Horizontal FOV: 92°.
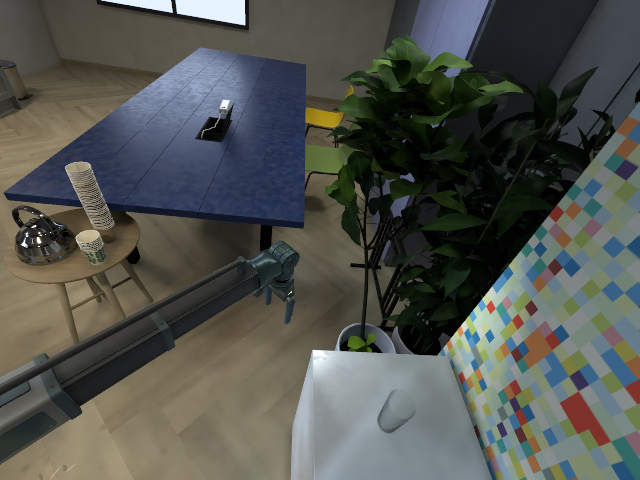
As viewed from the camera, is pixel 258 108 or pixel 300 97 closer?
pixel 258 108

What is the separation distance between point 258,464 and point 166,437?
42.7cm

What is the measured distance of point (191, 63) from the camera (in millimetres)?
3135

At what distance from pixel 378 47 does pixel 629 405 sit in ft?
17.371

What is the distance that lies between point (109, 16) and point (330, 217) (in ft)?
14.927

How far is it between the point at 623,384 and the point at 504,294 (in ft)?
1.051

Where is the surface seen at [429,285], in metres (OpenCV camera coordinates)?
(0.460, 0.191, 1.290)

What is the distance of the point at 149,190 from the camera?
145.9 cm

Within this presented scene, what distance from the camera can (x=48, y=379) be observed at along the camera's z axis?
469mm

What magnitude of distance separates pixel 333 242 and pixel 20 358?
77.54 inches

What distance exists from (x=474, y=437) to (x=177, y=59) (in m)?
5.738

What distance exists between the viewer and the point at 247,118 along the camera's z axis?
2287 millimetres

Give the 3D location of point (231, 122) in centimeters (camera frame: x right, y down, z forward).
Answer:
(-63.1, -83.8, 218.9)

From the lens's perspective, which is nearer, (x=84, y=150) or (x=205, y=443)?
(x=205, y=443)

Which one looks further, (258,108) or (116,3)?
(116,3)

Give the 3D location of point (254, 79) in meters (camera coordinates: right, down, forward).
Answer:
(-0.650, -1.593, 3.048)

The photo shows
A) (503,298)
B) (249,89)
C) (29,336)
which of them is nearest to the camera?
(503,298)

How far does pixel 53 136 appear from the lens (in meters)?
3.107

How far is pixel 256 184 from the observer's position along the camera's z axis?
163.7 centimetres

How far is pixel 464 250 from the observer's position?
1.078 meters

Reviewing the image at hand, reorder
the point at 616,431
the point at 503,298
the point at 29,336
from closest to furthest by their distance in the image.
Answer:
the point at 616,431 < the point at 503,298 < the point at 29,336

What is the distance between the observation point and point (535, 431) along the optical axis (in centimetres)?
70.5

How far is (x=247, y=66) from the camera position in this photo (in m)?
3.370
